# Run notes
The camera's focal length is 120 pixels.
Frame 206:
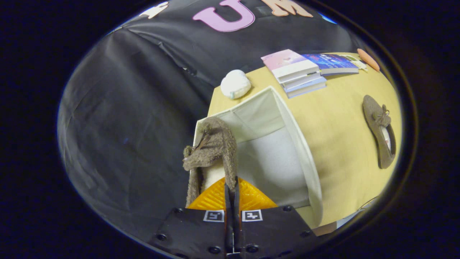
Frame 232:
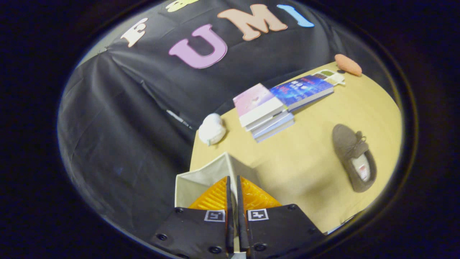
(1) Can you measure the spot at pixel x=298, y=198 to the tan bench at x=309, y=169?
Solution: 102 mm
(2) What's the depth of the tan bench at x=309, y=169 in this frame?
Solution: 282 mm
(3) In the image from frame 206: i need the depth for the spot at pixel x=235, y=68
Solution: 689 mm
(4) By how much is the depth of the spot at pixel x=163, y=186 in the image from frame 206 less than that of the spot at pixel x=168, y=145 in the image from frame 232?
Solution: 239 mm
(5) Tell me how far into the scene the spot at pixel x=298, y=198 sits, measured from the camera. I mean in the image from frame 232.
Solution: 250 mm
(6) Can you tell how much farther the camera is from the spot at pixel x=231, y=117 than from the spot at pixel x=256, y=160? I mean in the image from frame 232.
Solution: 237 mm
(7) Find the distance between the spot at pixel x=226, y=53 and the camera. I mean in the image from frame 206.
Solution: 583 mm
